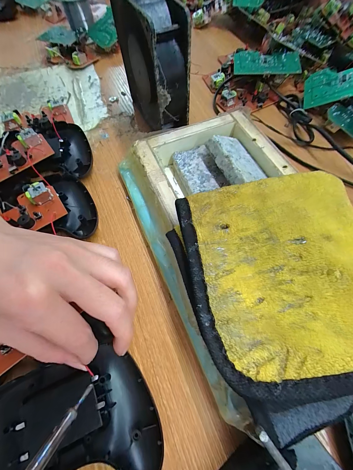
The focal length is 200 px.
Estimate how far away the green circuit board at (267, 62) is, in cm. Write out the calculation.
Edge pixels: (233, 62), (300, 62)
Actual span ≈ 9.7 cm
Span in the image = 300 - 233 = 67 px
Depth = focal length × actual span / span in the image = 200 × 9.7 / 67 = 29.0 cm
